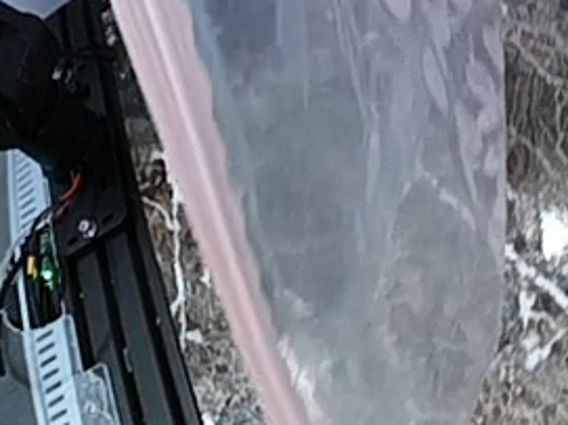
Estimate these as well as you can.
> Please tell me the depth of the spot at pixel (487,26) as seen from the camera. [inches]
18.1
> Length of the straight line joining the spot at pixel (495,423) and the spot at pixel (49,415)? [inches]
12.1
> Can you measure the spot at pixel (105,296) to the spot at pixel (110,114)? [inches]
6.6
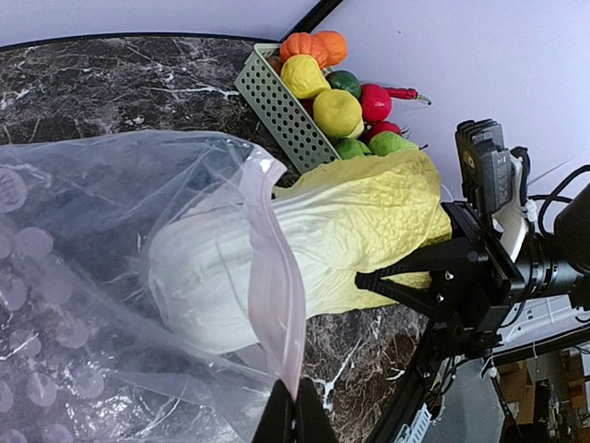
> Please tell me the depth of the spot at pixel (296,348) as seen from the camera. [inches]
3.7
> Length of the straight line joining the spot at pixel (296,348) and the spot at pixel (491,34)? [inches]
27.6
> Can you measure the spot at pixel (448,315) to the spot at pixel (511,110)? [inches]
21.5
